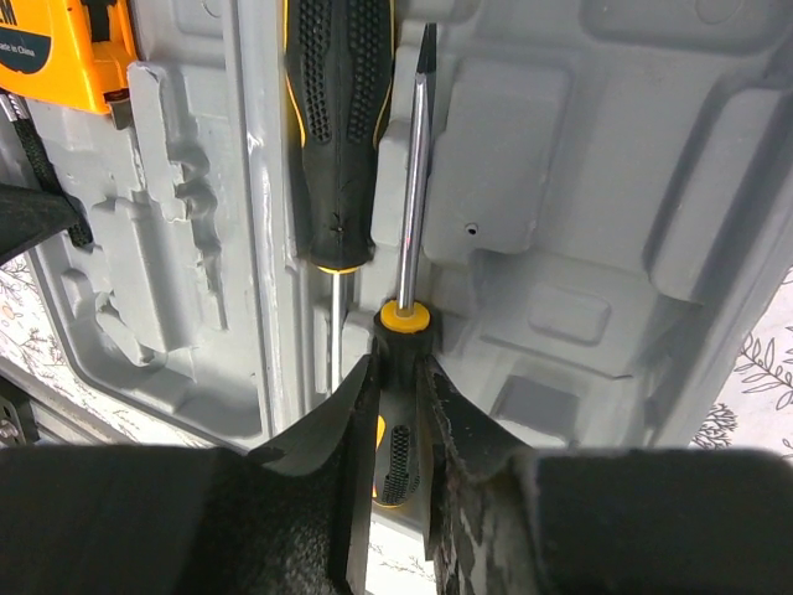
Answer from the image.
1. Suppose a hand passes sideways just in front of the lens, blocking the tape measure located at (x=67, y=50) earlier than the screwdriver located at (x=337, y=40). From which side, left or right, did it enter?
left
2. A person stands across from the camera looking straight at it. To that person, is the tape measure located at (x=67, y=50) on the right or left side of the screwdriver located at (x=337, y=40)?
right
